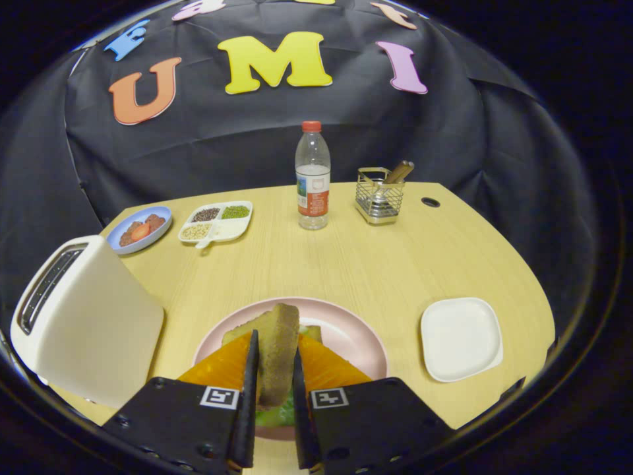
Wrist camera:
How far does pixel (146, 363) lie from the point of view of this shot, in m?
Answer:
About 0.15 meters.
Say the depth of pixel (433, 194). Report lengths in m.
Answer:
The depth is 0.61 meters.
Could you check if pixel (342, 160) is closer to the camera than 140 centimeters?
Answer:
Yes.
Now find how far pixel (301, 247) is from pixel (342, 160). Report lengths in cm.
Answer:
About 51 centimeters, straight-line.
